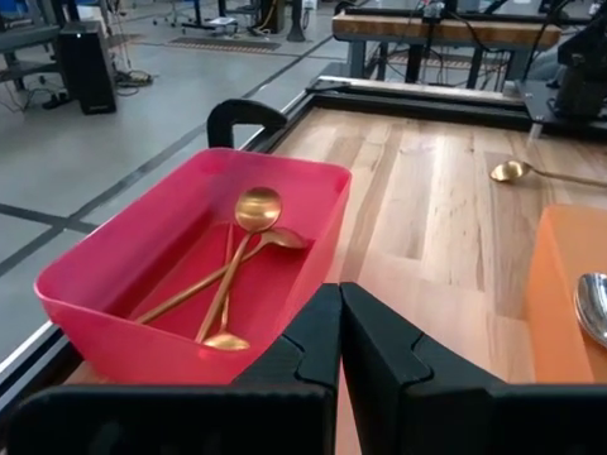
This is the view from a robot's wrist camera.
The surface at column 477, row 283 is further than the surface at column 118, row 233 by how much in centimeters? Number only.
4.9
Which object, the pink bin near column 171, row 285 or the surface at column 48, row 211, has more distance to the camera?
surface at column 48, row 211
What's the range from the camera to the surface at column 251, row 60 in centimeters? Number only.
441.8
